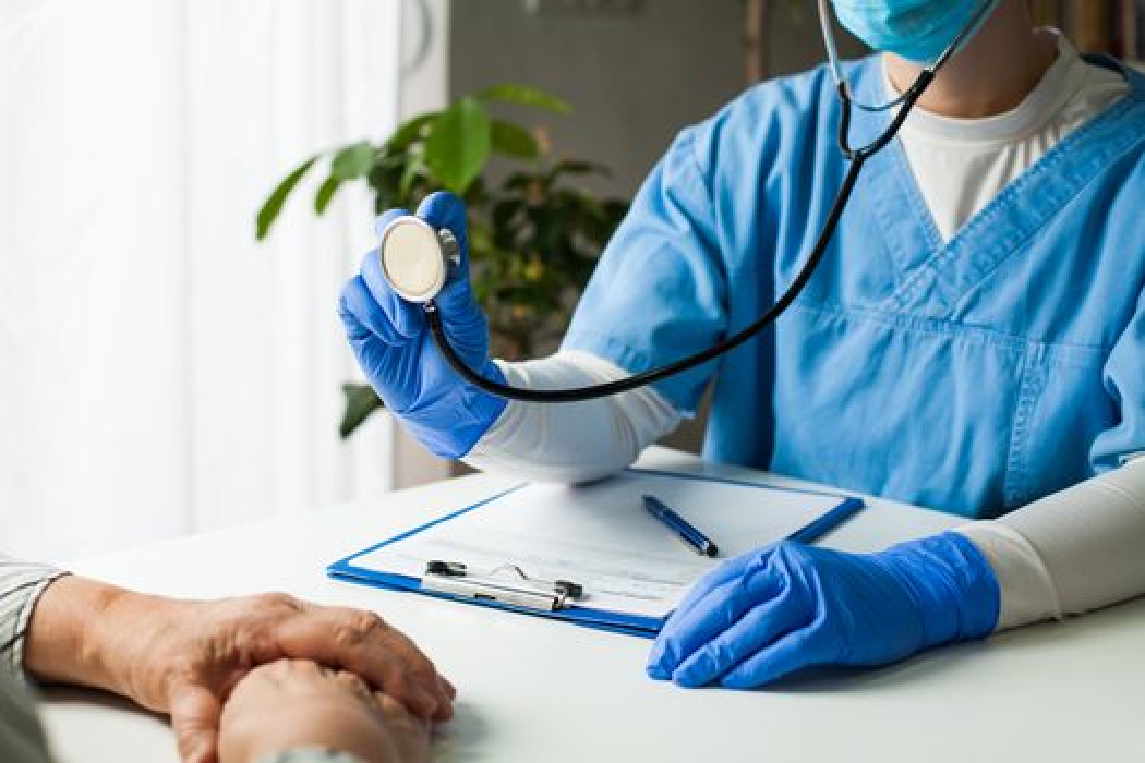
<question>Determine the physical width of the stethoscope chest piece at (417,258). I need it in meters. Format: JSON</question>
<answer>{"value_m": 0.05}</answer>
<question>How wide should I open the fingers to get around the blue pen at (679,526) in meters? Format: JSON</question>
<answer>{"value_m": 0.01}</answer>
<question>In terms of depth, which comes first from the camera: the blue latex glove at (823,611) or the blue pen at (679,526)? Format: JSON</question>
<answer>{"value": "blue latex glove"}</answer>
